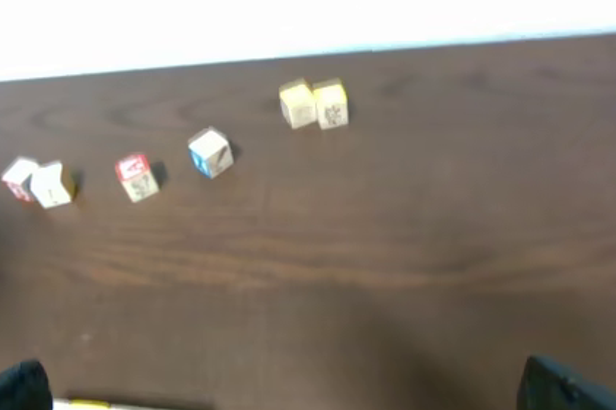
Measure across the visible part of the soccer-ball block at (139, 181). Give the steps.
Physical size ≈ 4.2 cm
Opposite edges: (127, 158), (147, 197)
Size in pixels = √((147 − 127)² + (197 − 158)²) = 44 px
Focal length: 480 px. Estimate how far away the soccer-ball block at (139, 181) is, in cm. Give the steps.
Distance = focal length × physical size ÷ size in pixels = 480 × 4.2 ÷ 44 = 45.8 cm
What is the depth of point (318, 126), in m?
0.497
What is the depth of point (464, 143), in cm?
44.7
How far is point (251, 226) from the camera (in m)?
0.425
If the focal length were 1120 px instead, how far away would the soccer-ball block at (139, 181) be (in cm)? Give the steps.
Distance = focal length × physical size ÷ size in pixels = 1120 × 4.2 ÷ 44 = 106.9 cm
